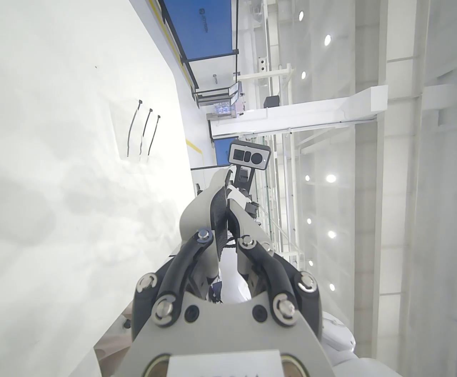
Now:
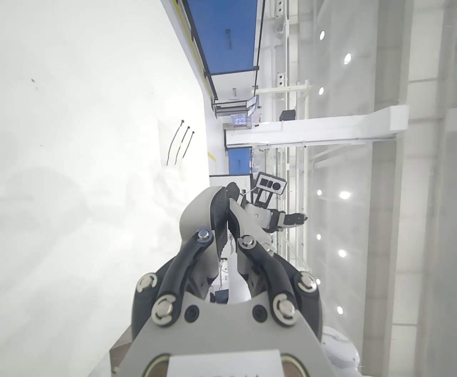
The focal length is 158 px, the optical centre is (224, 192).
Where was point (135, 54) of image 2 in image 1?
[58, 11]
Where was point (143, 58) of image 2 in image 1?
[74, 19]
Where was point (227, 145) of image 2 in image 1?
[213, 136]
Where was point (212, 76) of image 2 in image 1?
[190, 62]
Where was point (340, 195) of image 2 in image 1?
[327, 179]
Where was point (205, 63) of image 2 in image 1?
[181, 48]
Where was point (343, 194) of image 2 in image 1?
[330, 178]
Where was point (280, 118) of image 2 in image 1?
[265, 105]
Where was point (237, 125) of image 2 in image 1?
[222, 114]
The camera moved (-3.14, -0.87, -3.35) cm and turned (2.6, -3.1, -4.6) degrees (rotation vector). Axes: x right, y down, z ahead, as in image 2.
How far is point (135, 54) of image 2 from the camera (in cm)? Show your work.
Same point in image 1: (58, 11)
Lens distortion: small
With the camera's turn undone = (58, 11) rotated by (-2.6, 3.1, 4.6) degrees = (95, 24)
Disparity in x = 95 - 135 = -40 px
Pixels from centre = 95 - 224 = -129 px
Depth = (focal length * move right - pixels from centre * move ahead) / disparity = (158 * (-3.14) - (-129) * (-3.35)) / (-40) = (-496.12 - 432.15) / (-40) = -928.27 / (-40) = 23.2 cm
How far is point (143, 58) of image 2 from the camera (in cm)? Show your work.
Same point in image 1: (74, 19)
Lens distortion: small
With the camera's turn undone = (74, 19) rotated by (-2.6, 3.1, 4.6) degrees = (108, 31)
Disparity in x = 108 - 143 = -35 px
Pixels from centre = 108 - 224 = -116 px
Depth = (focal length * move right - pixels from centre * move ahead) / disparity = (158 * (-3.14) - (-116) * (-3.35)) / (-35) = (-496.12 - 388.6) / (-35) = -884.72 / (-35) = 25.3 cm
